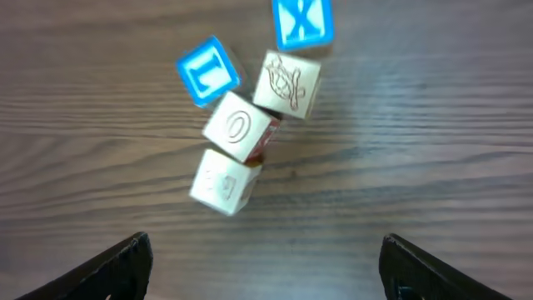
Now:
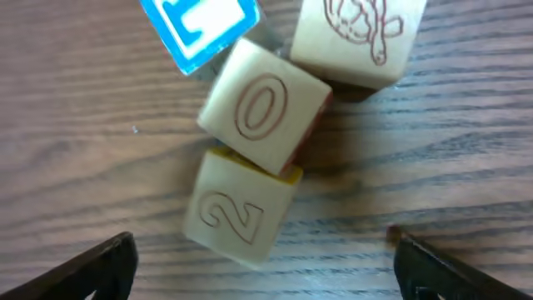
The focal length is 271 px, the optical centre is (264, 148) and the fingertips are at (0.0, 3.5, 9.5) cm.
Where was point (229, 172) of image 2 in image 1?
[219, 160]
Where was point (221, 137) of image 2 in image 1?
[215, 142]
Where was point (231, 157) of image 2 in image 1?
[220, 152]
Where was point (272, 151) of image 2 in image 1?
[241, 149]
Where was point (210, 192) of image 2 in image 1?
[207, 171]
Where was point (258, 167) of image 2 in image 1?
[234, 158]
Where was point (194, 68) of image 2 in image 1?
[203, 104]
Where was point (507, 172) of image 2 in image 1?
[374, 170]
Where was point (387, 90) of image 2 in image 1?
[309, 120]
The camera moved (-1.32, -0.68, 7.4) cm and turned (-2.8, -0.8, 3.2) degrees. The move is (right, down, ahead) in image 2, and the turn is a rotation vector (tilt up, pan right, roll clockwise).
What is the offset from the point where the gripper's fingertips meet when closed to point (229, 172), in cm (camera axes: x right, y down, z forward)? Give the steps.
Match in image 1: (219, 160)
Lens distortion: small
With the camera's turn undone = (219, 160) rotated by (2.8, 0.8, -3.2) degrees = (223, 149)
Shift in y = 149 − 172 = -23 px
Pixels from centre = 149 − 148 = 1 px
Depth = (focal length × move down − pixels from centre × move ahead) / shift = (271 × (-0.68) − 1 × 7.4) / (-23) = (-184.28 − 7.4) / (-23) = -191.68 / (-23) = 8.3 cm
Right of the camera = (x − centre x) × depth / focal length = (229 − 264) × 8.3 / 271 = -1.1 cm
Down from the camera = (y − centre y) × depth / focal length = (172 − 148) × 8.3 / 271 = 0.7 cm
Offset = (right, down, depth) − fingertips = (-1.1, 0.7, 8.3) − (0.0, 3.5, 9.5) = (-1.1, -2.8, -1.2) cm
If I closed now, would that point be between the fingertips? no
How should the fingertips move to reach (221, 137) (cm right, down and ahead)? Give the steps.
Match in image 1: (215, 142)
Lens distortion: small
With the camera's turn undone = (215, 142) rotated by (2.8, 0.8, -3.2) degrees = (218, 131)
Shift in y = 131 − 137 = -6 px, too small to triangulate
Depth by eye ≈ 8.2 cm
Right of the camera = (x − centre x) × depth / focal length = (221 − 264) × 8.2 / 271 = -1.3 cm
Down from the camera = (y − centre y) × depth / focal length = (137 − 148) × 8.2 / 271 = -0.3 cm
Offset = (right, down, depth) − fingertips = (-1.3, -0.3, 8.2) − (0.0, 3.5, 9.5) = (-1.3, -3.8, -1.3) cm
If I closed now, would that point be between the fingertips? no
